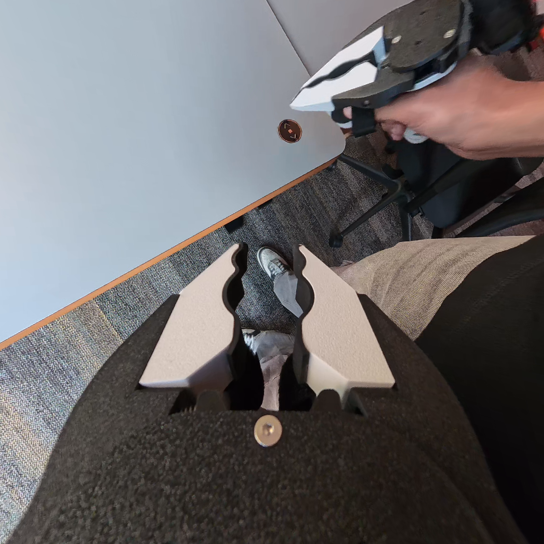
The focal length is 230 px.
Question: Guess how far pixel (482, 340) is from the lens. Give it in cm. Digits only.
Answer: 17.8

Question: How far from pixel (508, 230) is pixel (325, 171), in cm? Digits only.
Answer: 126.6

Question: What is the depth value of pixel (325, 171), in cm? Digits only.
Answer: 117.3

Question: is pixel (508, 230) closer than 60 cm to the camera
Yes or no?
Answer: no

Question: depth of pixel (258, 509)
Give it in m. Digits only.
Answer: 0.040

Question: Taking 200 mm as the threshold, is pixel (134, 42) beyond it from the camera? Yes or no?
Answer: yes

